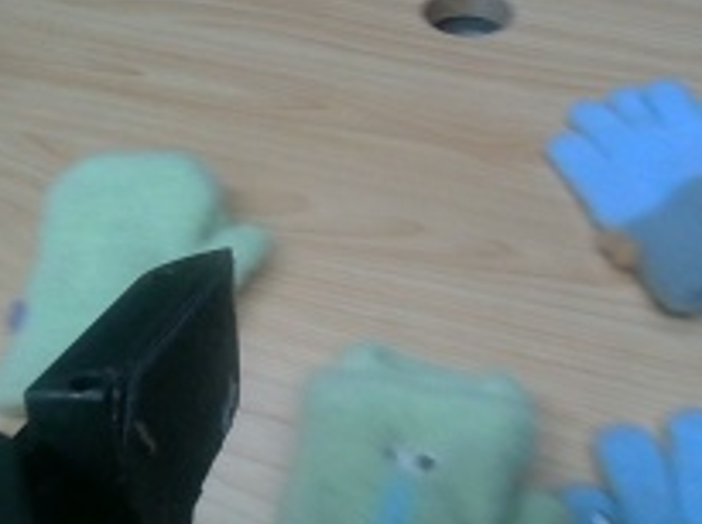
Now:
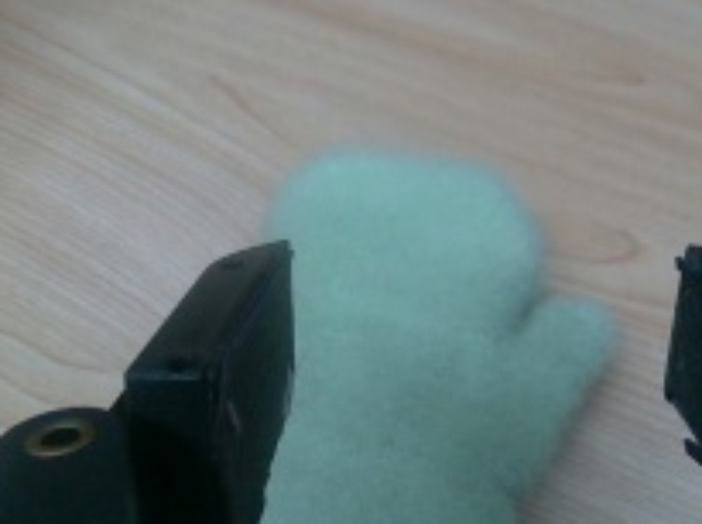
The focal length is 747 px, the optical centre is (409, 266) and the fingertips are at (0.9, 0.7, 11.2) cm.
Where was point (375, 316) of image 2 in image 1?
[108, 244]
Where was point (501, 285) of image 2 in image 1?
[187, 218]
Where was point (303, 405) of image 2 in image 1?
[59, 298]
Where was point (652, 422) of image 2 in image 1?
[297, 297]
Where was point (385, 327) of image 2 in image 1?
[114, 249]
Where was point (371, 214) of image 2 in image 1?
[110, 188]
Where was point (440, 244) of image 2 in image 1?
[151, 199]
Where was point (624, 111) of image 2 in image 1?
[310, 126]
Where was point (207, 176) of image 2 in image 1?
[18, 191]
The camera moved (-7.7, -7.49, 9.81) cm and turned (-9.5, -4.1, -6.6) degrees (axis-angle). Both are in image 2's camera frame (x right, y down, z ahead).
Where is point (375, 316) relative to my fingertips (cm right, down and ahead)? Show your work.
Same point in image 1: (108, 244)
Lens distortion: small
Without the rotation = (108, 244) rotated by (9.5, 4.1, 6.6) degrees = (174, 89)
Parallax in y = 89 − 316 = -227 px
Pixels from centre = 89 − 266 = -177 px
Depth = (focal length × move down − pixels from centre × move ahead) / parallax = (747 × (-7.49) − (-177) × 9.81) / (-227) = (-5595.03 − (-1736.37)) / (-227) = -3858.66 / (-227) = 17.0 cm
Right of the camera = (x − centre x) × depth / focal length = (375 − 409) × 17.0 / 747 = -0.8 cm
Down from the camera = (y − centre y) × depth / focal length = (316 − 266) × 17.0 / 747 = 1.1 cm
From the fingertips = (right, down, depth) − fingertips = (-0.8, 1.1, 17.0) − (0.9, 0.7, 11.2) = (-1.7, 0.4, 5.8) cm
Between the fingers? no
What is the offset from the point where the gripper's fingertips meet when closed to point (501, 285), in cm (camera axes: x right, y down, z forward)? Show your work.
Same point in image 1: (187, 218)
Lens distortion: small
Without the rotation = (187, 218) rotated by (9.5, 4.1, 6.6) degrees = (253, 71)
Parallax in x = 253 − 501 = -248 px
Pixels from centre = 253 − 409 = -156 px
Depth = (focal length × move right − pixels from centre × move ahead) / parallax = (747 × (-7.7) − (-156) × 9.81) / (-248) = (-5751.9 − (-1530.36)) / (-248) = -4221.54 / (-248) = 17.0 cm
Right of the camera = (x − centre x) × depth / focal length = (501 − 409) × 17.0 / 747 = 2.1 cm
Down from the camera = (y − centre y) × depth / focal length = (285 − 266) × 17.0 / 747 = 0.4 cm
From the fingertips = (right, down, depth) − fingertips = (2.1, 0.4, 17.0) − (0.9, 0.7, 11.2) = (1.2, -0.3, 5.8) cm
Between the fingers? no
